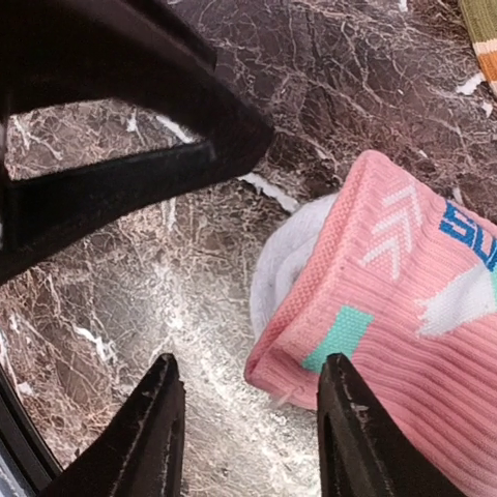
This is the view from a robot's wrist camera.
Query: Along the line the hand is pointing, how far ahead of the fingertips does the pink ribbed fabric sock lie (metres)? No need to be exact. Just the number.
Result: 0.02
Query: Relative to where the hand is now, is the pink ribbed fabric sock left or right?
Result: right
